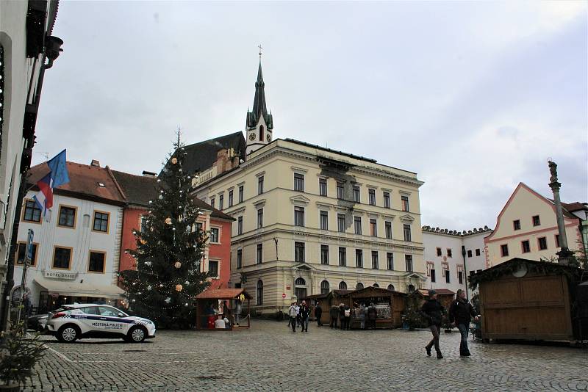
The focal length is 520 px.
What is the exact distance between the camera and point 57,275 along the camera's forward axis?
36.2 m

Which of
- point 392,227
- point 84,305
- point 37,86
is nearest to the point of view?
point 37,86

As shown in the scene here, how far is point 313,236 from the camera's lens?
181 feet

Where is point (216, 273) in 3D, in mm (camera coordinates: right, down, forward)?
(-7095, 7095, 47344)

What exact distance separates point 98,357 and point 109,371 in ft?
10.8

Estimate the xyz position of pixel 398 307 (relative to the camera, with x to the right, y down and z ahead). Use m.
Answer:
(6.76, 7.24, 33.41)

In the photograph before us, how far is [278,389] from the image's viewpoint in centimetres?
915

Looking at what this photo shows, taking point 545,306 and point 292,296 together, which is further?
point 292,296

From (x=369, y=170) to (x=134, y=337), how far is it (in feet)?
148

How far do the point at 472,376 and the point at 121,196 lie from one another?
35620 millimetres

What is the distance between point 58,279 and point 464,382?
33.0m

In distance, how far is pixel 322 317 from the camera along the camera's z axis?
38.9 m

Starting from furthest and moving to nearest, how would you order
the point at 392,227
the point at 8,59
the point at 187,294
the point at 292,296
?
the point at 392,227
the point at 292,296
the point at 187,294
the point at 8,59

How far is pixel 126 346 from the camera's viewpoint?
58.5 ft

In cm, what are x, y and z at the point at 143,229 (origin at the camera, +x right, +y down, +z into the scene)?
(-885, 197, 3047)

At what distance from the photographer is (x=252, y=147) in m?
71.9

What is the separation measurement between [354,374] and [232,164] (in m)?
56.8

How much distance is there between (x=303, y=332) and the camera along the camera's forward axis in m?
28.9

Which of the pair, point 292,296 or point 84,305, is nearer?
point 84,305

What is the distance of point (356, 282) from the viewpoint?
5700 cm

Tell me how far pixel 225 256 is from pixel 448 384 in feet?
130

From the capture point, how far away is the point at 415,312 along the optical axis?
102 ft

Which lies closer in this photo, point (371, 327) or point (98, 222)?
point (371, 327)
